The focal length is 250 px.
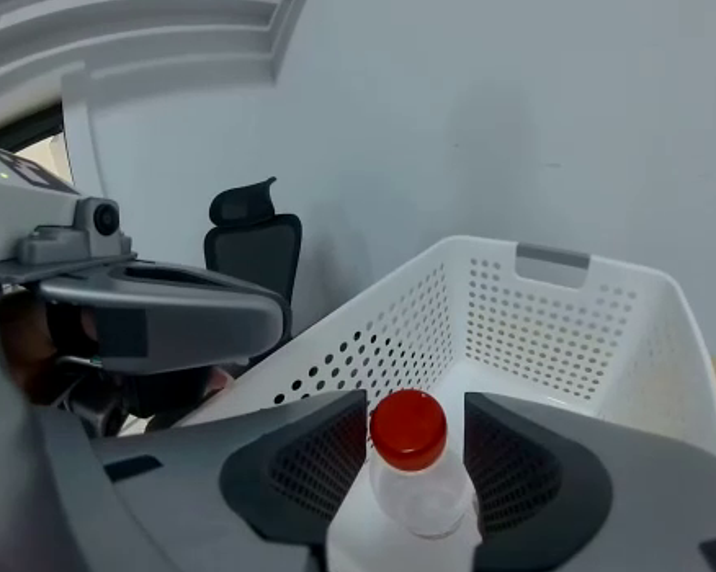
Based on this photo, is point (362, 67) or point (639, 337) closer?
point (639, 337)

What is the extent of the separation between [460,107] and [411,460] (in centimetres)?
80.1

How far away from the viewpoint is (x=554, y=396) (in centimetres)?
26.2

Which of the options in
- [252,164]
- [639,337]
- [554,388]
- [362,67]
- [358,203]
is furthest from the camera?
[252,164]

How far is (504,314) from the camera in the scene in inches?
10.95

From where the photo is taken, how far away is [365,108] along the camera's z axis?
802 mm

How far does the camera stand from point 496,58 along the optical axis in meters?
0.427

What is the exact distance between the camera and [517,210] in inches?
23.42

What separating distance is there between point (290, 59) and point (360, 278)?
3.833 ft

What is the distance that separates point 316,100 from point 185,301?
1.201 metres

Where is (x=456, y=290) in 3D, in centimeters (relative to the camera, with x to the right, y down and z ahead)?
(13.0, 0.7, 31.1)

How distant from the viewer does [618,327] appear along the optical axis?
0.560ft

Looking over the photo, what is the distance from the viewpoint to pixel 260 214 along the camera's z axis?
0.870 meters

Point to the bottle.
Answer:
[414,496]

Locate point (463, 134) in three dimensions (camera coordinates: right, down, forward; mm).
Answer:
(292, -446, 603)

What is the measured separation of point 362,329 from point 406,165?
756 millimetres

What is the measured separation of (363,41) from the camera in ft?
2.167

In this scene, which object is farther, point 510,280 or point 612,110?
point 612,110
